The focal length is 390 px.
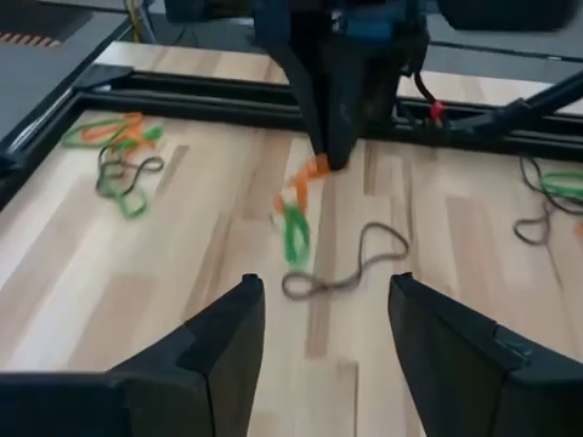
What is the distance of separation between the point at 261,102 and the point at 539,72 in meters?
2.323

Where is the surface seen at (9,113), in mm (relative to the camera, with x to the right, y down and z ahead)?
(-1391, -517, 1927)

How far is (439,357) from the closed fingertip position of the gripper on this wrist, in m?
0.038

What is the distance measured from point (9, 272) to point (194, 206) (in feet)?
0.565

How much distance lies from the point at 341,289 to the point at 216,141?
239 mm

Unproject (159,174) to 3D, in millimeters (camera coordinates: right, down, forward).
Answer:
(-144, -48, 431)

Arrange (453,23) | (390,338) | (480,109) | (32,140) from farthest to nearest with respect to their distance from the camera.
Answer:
(480,109), (32,140), (390,338), (453,23)

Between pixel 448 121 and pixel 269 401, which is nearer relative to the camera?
pixel 269 401

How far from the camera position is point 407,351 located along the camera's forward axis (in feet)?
0.303

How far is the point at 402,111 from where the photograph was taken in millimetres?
484

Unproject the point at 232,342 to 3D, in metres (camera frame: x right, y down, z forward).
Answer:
(-0.011, 0.022, 0.070)

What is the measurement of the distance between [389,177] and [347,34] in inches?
10.86

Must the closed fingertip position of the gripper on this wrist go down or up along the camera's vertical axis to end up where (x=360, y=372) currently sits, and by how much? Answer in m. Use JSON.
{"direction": "down", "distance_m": 0.097}

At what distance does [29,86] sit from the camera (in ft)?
6.846

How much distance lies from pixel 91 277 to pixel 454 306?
33.6cm

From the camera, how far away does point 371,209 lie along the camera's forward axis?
0.406 meters

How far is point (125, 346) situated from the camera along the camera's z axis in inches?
12.00

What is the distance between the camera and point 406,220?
398 mm

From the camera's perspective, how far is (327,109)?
0.674 feet

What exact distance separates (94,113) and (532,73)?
242.8cm

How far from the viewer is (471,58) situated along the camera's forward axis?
2.272 metres

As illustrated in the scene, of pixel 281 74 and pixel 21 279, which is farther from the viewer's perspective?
pixel 281 74

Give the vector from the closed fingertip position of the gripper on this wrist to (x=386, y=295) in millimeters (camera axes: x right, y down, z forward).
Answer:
(72, 47, 232)

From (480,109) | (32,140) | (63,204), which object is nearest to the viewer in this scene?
(63,204)

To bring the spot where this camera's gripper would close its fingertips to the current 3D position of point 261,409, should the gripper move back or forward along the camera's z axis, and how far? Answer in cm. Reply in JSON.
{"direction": "forward", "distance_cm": 16.9}

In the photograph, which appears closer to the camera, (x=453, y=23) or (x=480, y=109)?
(x=453, y=23)

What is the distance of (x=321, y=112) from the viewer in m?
0.205
